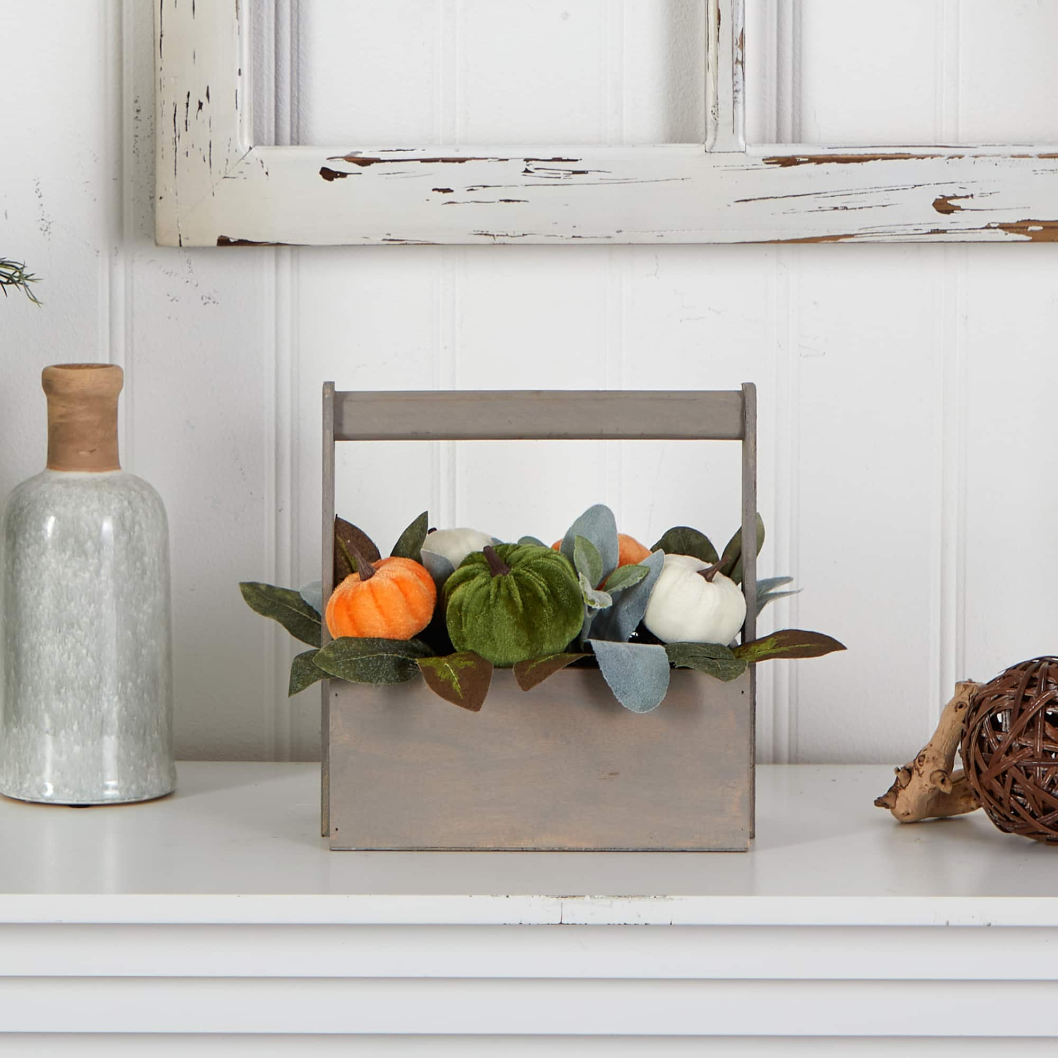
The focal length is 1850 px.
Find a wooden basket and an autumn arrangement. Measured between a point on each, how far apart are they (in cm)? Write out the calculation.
Wooden basket: pixel (563, 718), depth ~ 111.7 cm
Autumn arrangement: pixel (532, 609), depth ~ 108.8 cm
Gap in the image plane ~ 7.0 cm
Depth gap = 111.7 - 108.8 = 2.9 cm
Straight-line distance = sqrt(gap in the image plane**2 + depth gap**2) = sqrt(7.0**2 + 2.9**2) = 7.6 cm
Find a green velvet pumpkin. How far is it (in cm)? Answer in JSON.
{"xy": [513, 603], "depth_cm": 108.7}
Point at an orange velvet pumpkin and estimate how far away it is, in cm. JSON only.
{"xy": [383, 601], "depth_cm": 110.6}
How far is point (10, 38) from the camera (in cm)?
136.5
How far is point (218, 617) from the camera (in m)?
1.410
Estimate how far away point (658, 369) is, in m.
1.397
